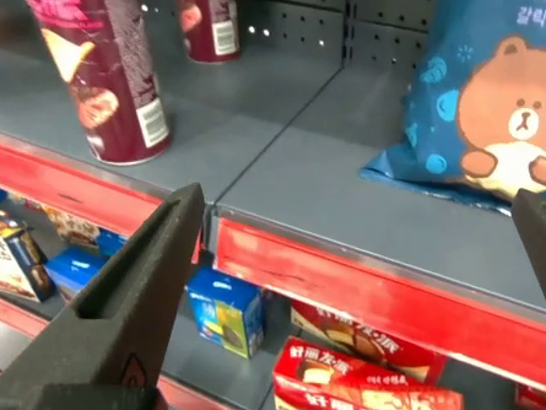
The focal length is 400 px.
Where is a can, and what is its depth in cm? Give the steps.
Position in the image: (91, 21)
Opposite edges: (66, 83), (147, 48)
Apparent size = √((147 - 66)² + (83 - 48)²) = 88 px
Real size ≈ 6.2 cm
Depth = focal length · real size / apparent size = 400 · 6.2 / 88 = 28.2 cm
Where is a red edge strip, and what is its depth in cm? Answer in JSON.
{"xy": [450, 323], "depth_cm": 26.6}
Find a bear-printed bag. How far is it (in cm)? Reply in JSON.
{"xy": [544, 100], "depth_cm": 25.9}
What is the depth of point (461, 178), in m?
0.293
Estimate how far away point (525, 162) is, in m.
0.273
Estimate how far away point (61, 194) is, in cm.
34.5
